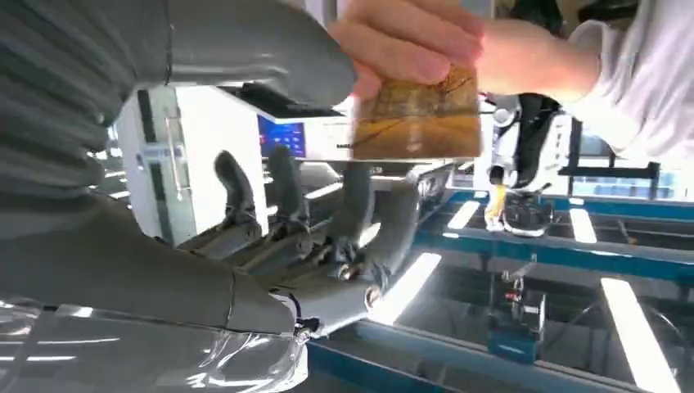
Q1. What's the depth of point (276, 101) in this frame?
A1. Estimated at 1.29 m.

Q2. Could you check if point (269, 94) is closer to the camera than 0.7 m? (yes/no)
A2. No

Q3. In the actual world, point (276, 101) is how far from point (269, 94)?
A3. I get 0.05 m.

